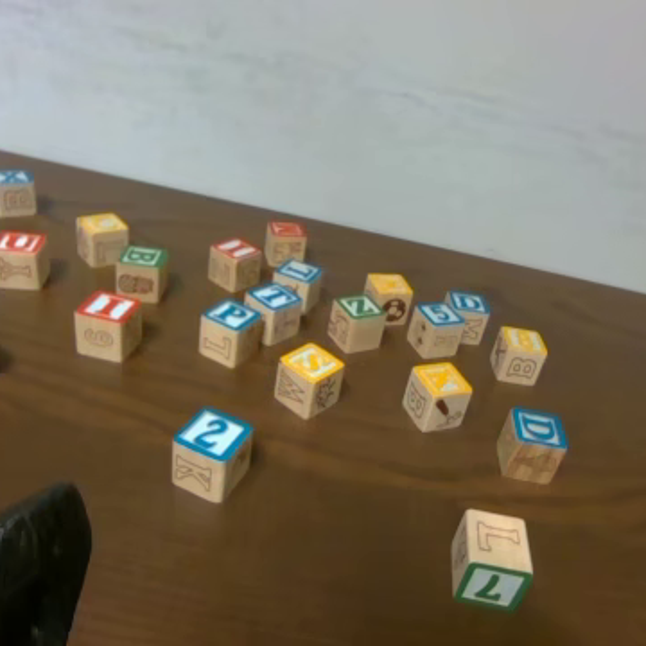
The green-lettered cube @ (492, 567): how far in front of the fingers, along the direction the hand points? No need to be exact.
12 centimetres

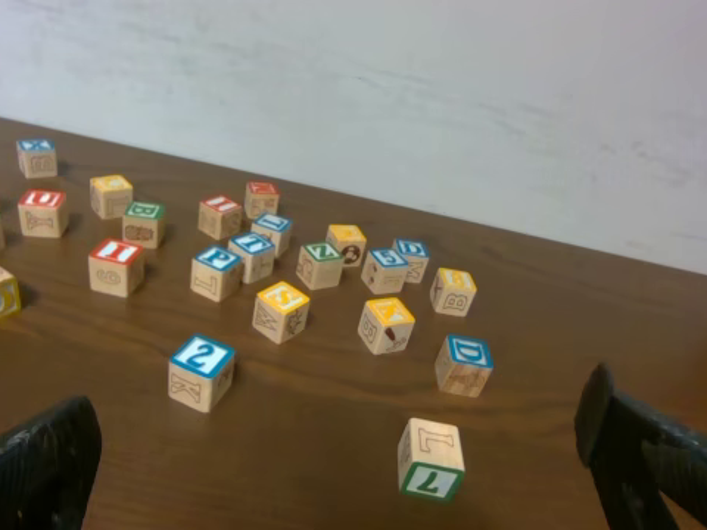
The yellow-faced cube @ (283, 304): how far in front of the fingers, along the direction the hand points? No need to be exact.
23 centimetres

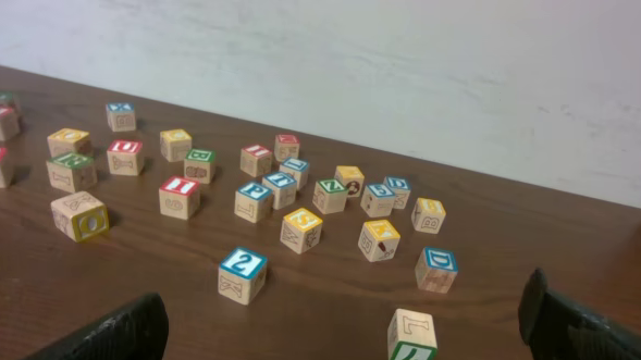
The green-lettered cube @ (411, 340): how far in front of the fingers, along the direction the hand points? No need to be exact.
12 centimetres

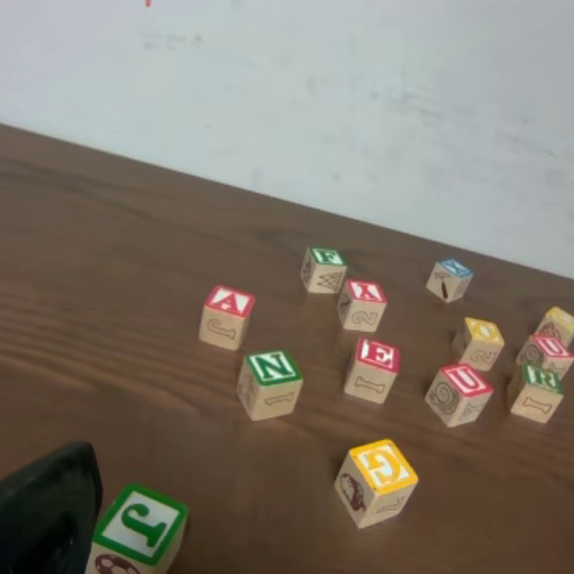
The yellow-faced cube @ (477, 345): how far in front of the fingers, along the direction the hand points? No need to be exact.
29 centimetres

